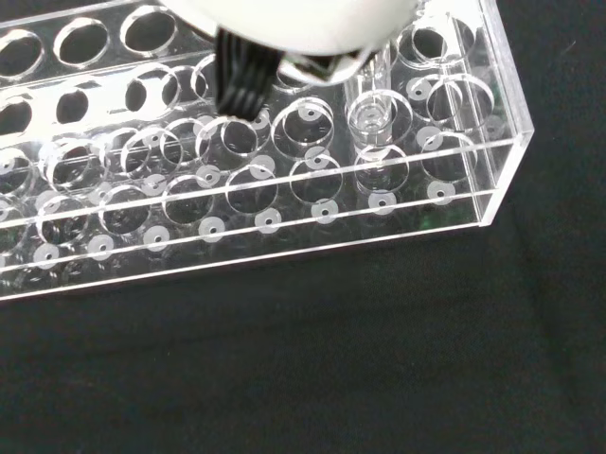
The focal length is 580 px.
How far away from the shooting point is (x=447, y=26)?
0.20m

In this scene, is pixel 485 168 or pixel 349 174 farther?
pixel 349 174

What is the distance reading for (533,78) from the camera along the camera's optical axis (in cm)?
25.1

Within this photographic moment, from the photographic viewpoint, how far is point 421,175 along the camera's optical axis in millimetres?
237

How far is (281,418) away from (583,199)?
14.5cm

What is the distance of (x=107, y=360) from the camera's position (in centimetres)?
23.1

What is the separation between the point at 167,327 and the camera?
232 millimetres

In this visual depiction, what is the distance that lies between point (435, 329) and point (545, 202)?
68 mm

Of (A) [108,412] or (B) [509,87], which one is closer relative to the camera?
(B) [509,87]

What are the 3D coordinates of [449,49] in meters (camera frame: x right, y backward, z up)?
(0.051, -0.207, 0.063)

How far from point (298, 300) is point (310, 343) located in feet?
0.06

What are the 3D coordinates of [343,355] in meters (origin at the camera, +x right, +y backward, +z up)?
(0.014, -0.220, -0.048)

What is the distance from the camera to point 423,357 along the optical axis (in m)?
0.22

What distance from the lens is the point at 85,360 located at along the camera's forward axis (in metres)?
0.23

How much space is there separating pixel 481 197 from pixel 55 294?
0.18 m

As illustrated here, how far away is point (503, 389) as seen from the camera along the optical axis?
20.9 centimetres

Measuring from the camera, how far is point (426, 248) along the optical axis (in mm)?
230

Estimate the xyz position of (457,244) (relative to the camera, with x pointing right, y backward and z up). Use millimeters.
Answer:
(60, -229, -7)

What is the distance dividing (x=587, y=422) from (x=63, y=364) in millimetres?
196

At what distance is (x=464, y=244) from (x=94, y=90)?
0.491ft

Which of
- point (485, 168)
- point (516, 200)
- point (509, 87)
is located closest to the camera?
point (509, 87)

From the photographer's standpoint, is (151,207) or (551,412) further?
(151,207)

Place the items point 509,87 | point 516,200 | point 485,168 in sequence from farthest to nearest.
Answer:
point 516,200 > point 485,168 > point 509,87
